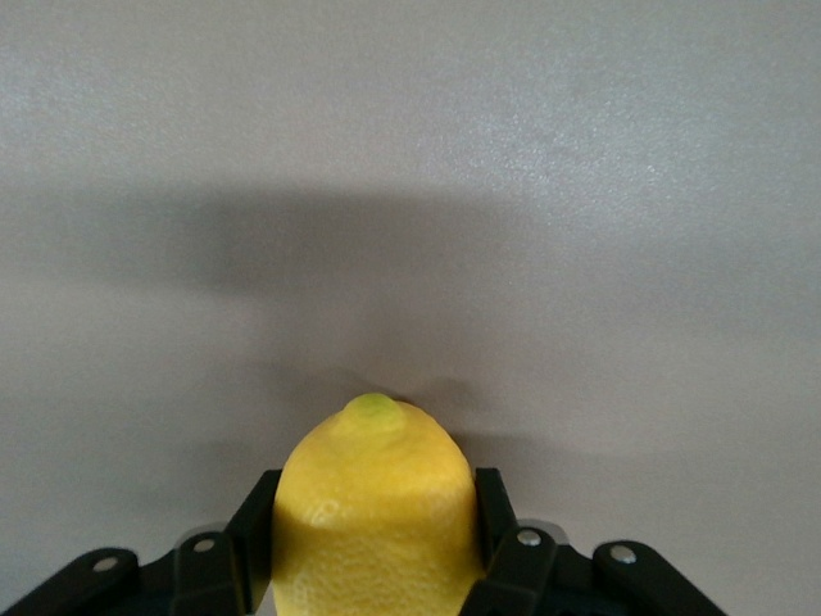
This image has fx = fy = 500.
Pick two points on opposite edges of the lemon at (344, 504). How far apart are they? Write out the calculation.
True size ≈ 5.4 cm
Edge pixels: (273, 504), (476, 504)
Size in the image = 476 - 273 = 203 px
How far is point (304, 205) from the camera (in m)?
0.155
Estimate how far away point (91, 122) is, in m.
0.152
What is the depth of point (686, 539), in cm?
17.4
